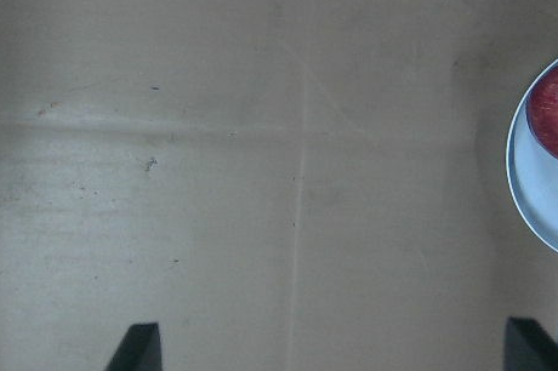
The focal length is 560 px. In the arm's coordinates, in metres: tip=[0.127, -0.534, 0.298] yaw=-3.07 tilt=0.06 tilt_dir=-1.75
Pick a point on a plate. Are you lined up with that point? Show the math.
Plate: at (540, 178)
Going straight down, the gripper lands at: (299, 188)
Error right in the picture ≈ 0.197 m
Error up in the picture ≈ 0.005 m
Picture right, in the arm's axes = (cos(yaw), sin(yaw)) = (cos(-3.07), sin(-3.07)) = (-0.997, -0.072)
Picture up, in the arm's axes = (-sin(yaw), cos(yaw)) = (0.072, -0.997)
Move = error right × picture right + error up × picture up = 0.197 × (-0.997, -0.072) + 0.005 × (0.072, -0.997) = (-0.196, -0.019) m
Goal = tip + move = (0.127, -0.534) + (-0.196, -0.019) = (-0.069, -0.553) m
Distance to move = √((-0.196)² + (-0.019)²) = 0.197 m
Lined up (within 0.02 m)? 0.197 ≥ 0.02, so no
